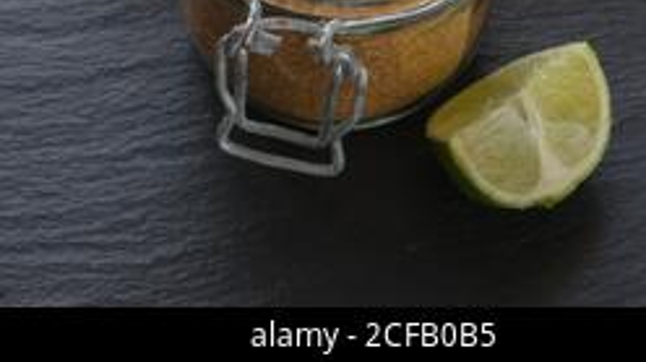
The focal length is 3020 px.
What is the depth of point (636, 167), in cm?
72.6
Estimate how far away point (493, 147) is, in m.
0.706
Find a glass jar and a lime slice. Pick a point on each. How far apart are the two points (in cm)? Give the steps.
Glass jar: pixel (397, 24), depth ≈ 68.7 cm
Lime slice: pixel (527, 128), depth ≈ 70.6 cm
Gap in the image plane ≈ 4.0 cm
Depth gap = 70.6 - 68.7 = 1.9 cm
Distance = √(gap in the image plane² + depth gap²) = √(4.0² + 1.9²) = 4.4 cm
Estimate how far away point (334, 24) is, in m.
0.678
